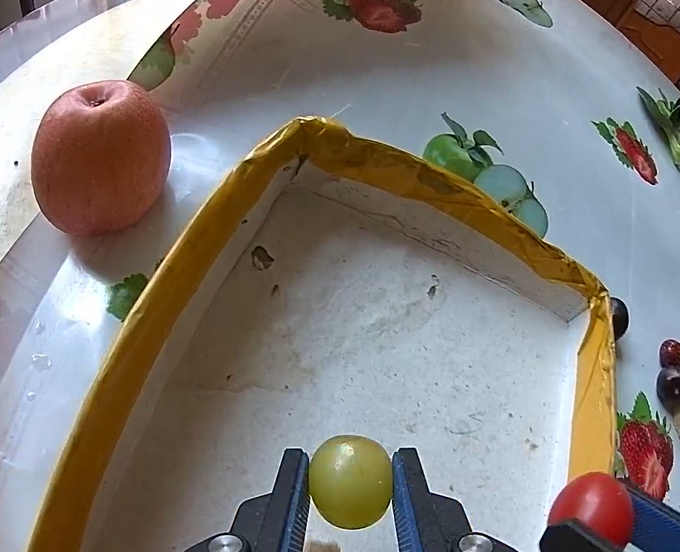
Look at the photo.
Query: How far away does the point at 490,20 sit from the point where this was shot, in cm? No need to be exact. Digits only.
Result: 33
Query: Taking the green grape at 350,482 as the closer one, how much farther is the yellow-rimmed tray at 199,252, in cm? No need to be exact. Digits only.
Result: 5
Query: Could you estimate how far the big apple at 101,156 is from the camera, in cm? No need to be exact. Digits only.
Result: 16
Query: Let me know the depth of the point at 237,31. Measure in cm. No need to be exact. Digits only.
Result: 25
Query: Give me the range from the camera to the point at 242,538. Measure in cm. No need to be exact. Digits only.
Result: 8
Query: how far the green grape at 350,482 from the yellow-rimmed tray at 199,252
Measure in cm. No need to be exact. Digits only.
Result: 10
